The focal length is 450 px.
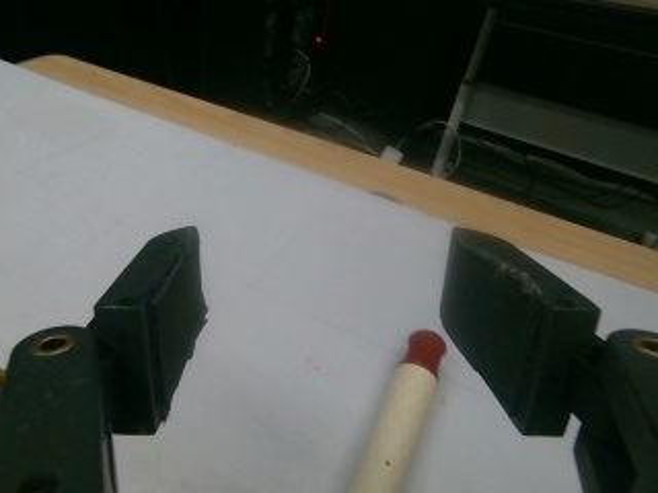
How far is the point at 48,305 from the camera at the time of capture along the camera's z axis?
259 millimetres

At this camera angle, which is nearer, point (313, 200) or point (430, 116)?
point (313, 200)

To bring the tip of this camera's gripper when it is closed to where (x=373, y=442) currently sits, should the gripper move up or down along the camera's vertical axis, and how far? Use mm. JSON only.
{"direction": "down", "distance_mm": 90}

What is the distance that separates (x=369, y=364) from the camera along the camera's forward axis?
0.26 meters

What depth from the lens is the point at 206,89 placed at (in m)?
1.64

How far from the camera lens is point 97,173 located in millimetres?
369

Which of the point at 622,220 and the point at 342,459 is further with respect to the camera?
the point at 622,220

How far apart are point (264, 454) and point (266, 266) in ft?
0.43

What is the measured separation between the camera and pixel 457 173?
1.79 metres

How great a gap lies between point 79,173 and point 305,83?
5.553 ft

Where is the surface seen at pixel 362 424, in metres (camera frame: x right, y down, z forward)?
(0.017, 0.092, 0.233)

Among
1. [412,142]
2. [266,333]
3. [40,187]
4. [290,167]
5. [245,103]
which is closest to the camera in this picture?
[266,333]

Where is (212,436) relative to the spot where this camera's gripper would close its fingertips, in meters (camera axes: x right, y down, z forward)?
(-0.055, 0.087, 0.102)

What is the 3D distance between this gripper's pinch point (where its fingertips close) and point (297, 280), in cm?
19.4

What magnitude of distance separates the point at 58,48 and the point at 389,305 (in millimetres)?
1383

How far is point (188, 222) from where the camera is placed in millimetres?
335

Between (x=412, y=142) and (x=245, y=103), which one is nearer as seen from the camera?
(x=245, y=103)

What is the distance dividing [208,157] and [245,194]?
0.07m

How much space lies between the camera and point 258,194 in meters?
0.38

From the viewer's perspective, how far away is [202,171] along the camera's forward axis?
39.1 cm

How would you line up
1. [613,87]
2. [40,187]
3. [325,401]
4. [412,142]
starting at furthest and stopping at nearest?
[412,142] → [613,87] → [40,187] → [325,401]

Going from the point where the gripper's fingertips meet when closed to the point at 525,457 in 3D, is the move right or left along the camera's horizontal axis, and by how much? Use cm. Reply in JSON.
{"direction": "right", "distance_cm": 9.9}

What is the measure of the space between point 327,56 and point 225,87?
1.655 ft

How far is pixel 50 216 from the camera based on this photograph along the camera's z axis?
1.047 feet

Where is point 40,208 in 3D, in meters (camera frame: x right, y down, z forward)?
(-0.224, -0.030, 0.325)

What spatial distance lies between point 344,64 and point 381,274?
1.72 meters

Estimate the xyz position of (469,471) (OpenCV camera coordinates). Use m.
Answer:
(0.067, 0.109, 0.222)
